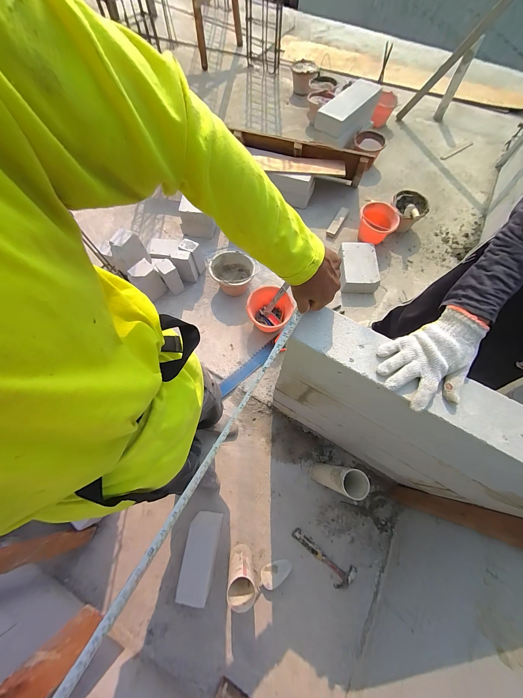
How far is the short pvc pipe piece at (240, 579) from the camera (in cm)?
88.6
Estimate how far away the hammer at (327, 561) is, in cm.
101.5
